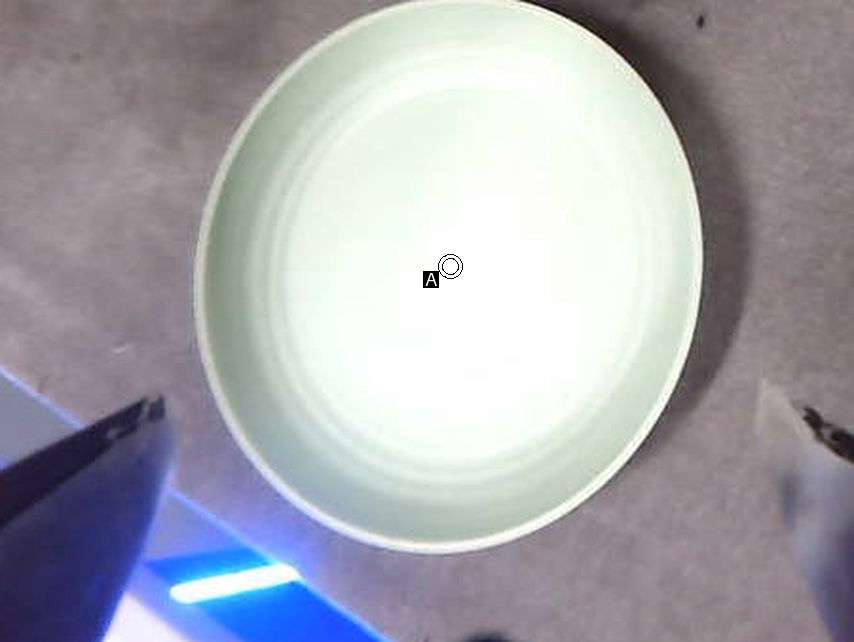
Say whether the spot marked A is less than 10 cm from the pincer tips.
No.
